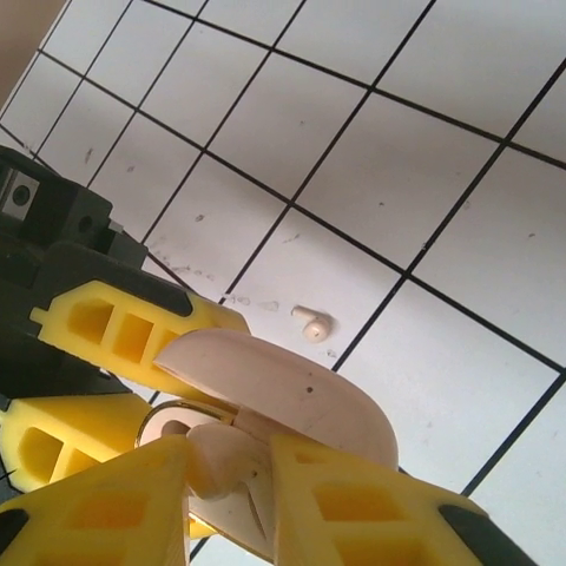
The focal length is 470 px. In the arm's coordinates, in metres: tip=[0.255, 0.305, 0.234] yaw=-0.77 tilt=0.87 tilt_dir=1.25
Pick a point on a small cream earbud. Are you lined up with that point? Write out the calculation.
Small cream earbud: at (317, 330)
Going straight down, the gripper lands at: (229, 459)
Gap right in the picture ≈ -0.043 m (measured in the arm's xy plane; from this camera angle, the point appears right of the landing spot)
Gap up in the picture ≈ 0.069 m
Picture right, in the arm's axes = (cos(yaw), sin(yaw)) = (cos(-0.77), sin(-0.77)) = (0.718, -0.696)
Picture up, in the arm's axes = (-sin(yaw), cos(yaw)) = (0.696, 0.718)
Move = gap right × picture right + gap up × picture up = -0.043 × (0.718, -0.696) + 0.069 × (0.696, 0.718) = (0.017, 0.079) m
Target = tip + move = (0.255, 0.305) + (0.017, 0.079) = (0.272, 0.384) m
Distance to move = √(0.017² + 0.079²) = 0.081 m
Lined up (within 0.02 m)? 0.081 ≥ 0.02, so no
